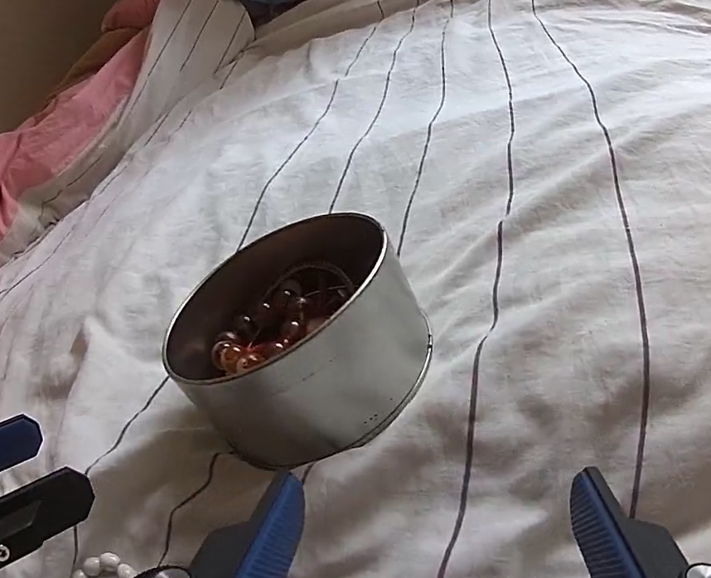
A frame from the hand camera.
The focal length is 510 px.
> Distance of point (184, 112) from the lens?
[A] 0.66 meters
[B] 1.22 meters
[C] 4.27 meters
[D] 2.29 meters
A
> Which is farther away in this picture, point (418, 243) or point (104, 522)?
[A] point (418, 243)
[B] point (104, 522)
A
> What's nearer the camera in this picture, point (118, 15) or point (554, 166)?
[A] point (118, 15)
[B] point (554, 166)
B
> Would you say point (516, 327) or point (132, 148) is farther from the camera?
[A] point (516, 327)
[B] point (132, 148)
B
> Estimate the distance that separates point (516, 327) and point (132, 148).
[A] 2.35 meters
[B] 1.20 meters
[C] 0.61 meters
C
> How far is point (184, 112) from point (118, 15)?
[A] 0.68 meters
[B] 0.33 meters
B
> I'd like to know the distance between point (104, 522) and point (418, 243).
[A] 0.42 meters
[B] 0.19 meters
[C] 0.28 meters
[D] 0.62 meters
B
